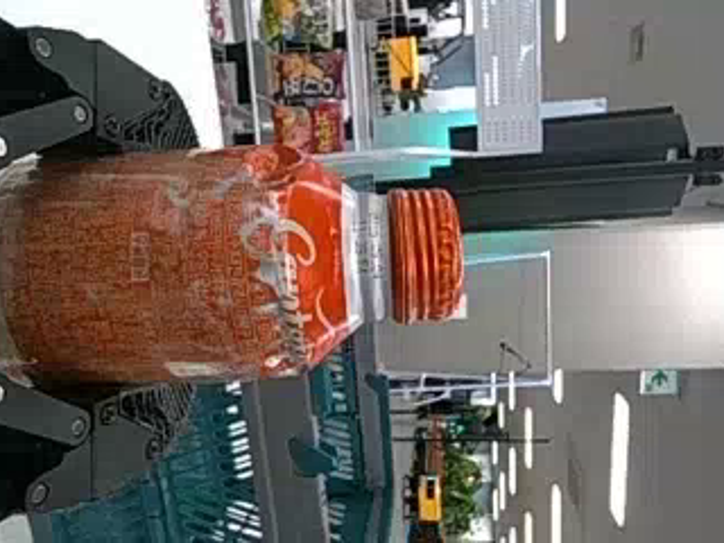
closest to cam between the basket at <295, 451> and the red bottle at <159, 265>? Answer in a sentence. The red bottle is nearer the lens.
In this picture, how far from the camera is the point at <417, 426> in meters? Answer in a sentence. The point at <417, 426> sits about 7.98 m away.
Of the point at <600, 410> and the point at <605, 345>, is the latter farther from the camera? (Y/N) N.
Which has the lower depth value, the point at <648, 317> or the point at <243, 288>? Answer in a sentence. The point at <243, 288> is closer to the camera.
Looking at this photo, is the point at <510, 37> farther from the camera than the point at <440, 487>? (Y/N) N.
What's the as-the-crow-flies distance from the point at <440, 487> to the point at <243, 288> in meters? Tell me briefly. Roughly 8.63 m.
